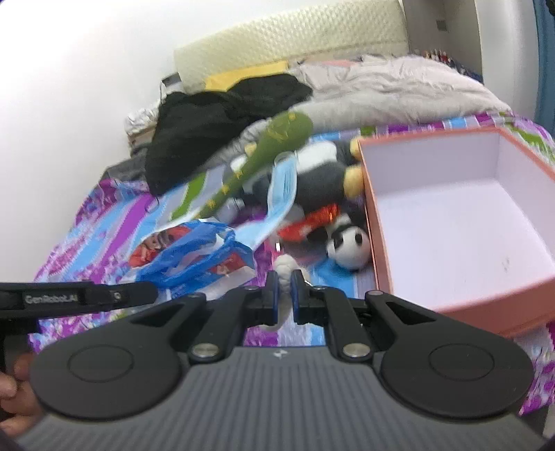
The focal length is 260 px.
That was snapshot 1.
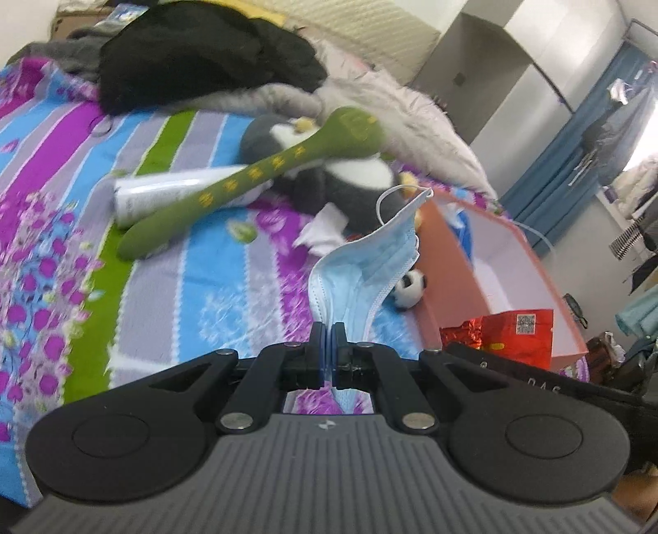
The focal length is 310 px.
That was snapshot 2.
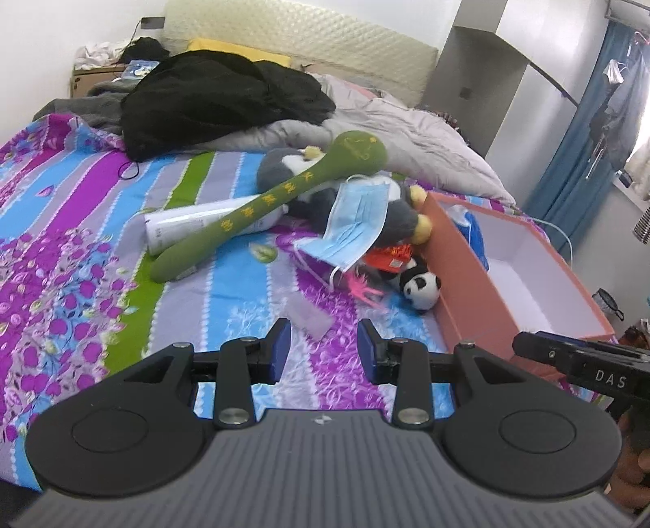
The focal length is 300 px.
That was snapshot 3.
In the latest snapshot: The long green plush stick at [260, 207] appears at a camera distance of 425 millimeters.
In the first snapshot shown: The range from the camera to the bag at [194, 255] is 212 millimeters.
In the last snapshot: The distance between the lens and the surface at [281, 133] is 655 millimeters.
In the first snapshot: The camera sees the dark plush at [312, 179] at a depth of 423 millimeters.
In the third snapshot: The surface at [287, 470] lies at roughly 44 millimeters from the camera.
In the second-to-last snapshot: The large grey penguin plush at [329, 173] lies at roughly 460 millimeters from the camera.
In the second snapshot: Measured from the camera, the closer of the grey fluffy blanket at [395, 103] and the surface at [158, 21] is the surface at [158, 21].
